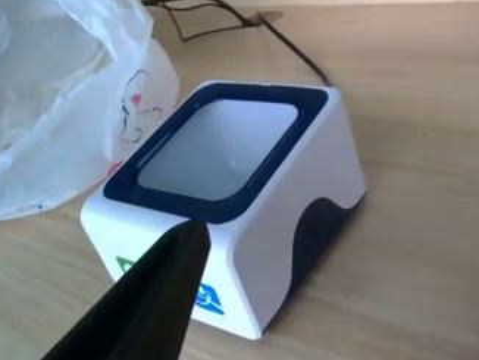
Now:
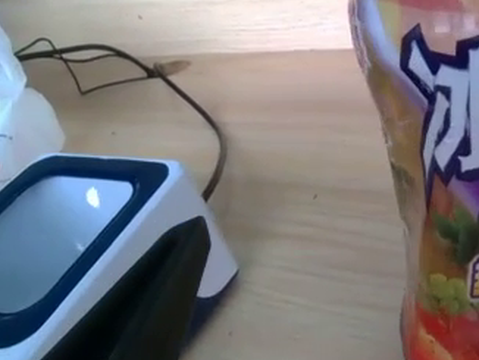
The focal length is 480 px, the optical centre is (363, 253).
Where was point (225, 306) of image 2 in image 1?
[357, 220]
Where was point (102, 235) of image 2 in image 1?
[279, 145]
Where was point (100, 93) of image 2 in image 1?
[200, 40]
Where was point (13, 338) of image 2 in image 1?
[227, 217]
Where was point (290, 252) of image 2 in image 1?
[407, 179]
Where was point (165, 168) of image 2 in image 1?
[324, 93]
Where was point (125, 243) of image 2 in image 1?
[300, 152]
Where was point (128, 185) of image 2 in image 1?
[293, 107]
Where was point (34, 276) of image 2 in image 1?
[215, 179]
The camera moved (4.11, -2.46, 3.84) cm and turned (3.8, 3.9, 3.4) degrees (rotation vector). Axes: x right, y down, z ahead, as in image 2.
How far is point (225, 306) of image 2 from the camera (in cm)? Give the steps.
Match in image 1: (357, 220)
Lens distortion: small
Corrected for the turn = (357, 220) rotated by (-3.8, -3.9, -3.4) degrees = (323, 253)
Shift in x = 323 - 225 = 98 px
Pixels from centre = 323 - 363 = -40 px
Depth = (focal length × move right - pixels from centre × move ahead) / shift = (480 × 4.11 - (-40) × 3.84) / 98 = (1972.8 - (-153.6)) / 98 = 2126.4 / 98 = 21.7 cm
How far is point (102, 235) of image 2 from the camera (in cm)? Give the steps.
Match in image 1: (279, 145)
Lens distortion: small
Corrected for the turn = (279, 145) rotated by (-3.8, -3.9, -3.4) degrees = (241, 183)
Shift in x = 241 - 102 = 139 px
Pixels from centre = 241 - 363 = -122 px
Depth = (focal length × move right - pixels from centre × move ahead) / shift = (480 × 4.11 - (-122) × 3.84) / 139 = (1972.8 - (-468.48)) / 139 = 2441.28 / 139 = 17.6 cm
